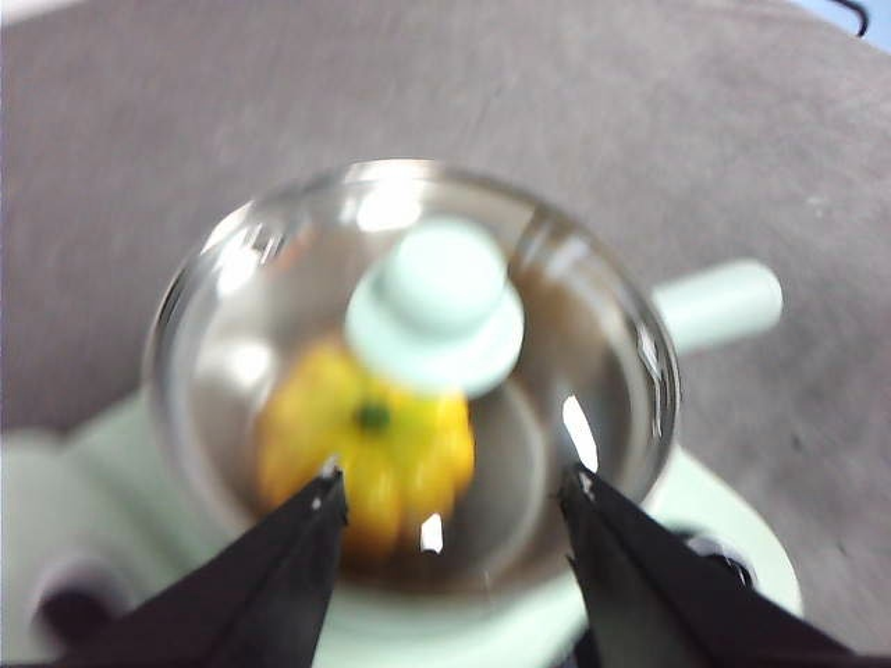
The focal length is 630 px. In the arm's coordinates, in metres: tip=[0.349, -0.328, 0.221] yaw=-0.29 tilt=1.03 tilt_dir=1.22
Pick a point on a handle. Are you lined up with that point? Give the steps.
Handle: at (713, 306)
Going straight down, the gripper lands at: (432, 610)
Offset right in the image ≈ 0.109 m
Offset up in the image ≈ 0.114 m
Image right, in the arm's axes = (cos(yaw), sin(yaw)) = (cos(-0.29), sin(-0.29)) = (0.958, -0.286)
Image up, in the arm's axes = (-sin(yaw), cos(yaw)) = (0.286, 0.958)
Move = offset right × image right + offset up × image up = 0.109 × (0.958, -0.286) + 0.114 × (0.286, 0.958) = (0.137, 0.078) m
Target = tip + move = (0.349, -0.328) + (0.137, 0.078) = (0.486, -0.250) m
Distance to move = √(0.137² + 0.078²) = 0.158 m
Lined up (within 0.02 m)? 0.158 ≥ 0.02, so no
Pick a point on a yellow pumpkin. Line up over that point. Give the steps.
Yellow pumpkin: at (400, 444)
Going straight down, the gripper lands at: (432, 610)
Offset right in the image ≈ -0.013 m
Offset up in the image ≈ 0.051 m
Image right, in the arm's axes = (cos(yaw), sin(yaw)) = (cos(-0.29), sin(-0.29)) = (0.958, -0.286)
Image up, in the arm's axes = (-sin(yaw), cos(yaw)) = (0.286, 0.958)
Move = offset right × image right + offset up × image up = -0.013 × (0.958, -0.286) + 0.051 × (0.286, 0.958) = (0.002, 0.053) m
Target = tip + move = (0.349, -0.328) + (0.002, 0.053) = (0.351, -0.275) m
Distance to move = √(0.002² + 0.053²) = 0.053 m
Lined up before moving (within 0.02 m)? 0.053 ≥ 0.02, so no
